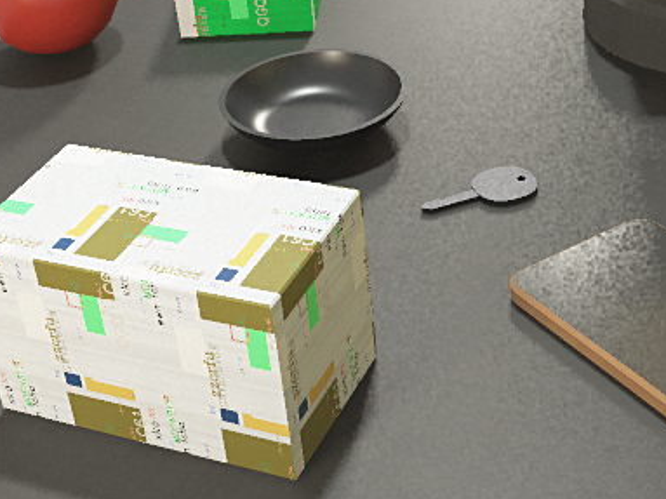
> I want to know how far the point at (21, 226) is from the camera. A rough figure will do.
48 cm
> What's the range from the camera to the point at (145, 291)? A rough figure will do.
44 cm
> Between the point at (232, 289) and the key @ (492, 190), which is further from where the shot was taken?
The key @ (492, 190)
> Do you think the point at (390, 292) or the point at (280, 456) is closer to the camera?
The point at (280, 456)
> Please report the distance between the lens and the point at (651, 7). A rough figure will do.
66 cm
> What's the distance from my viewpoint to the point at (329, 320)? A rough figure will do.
47 cm
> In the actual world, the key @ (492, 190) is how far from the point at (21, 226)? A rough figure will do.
21 cm
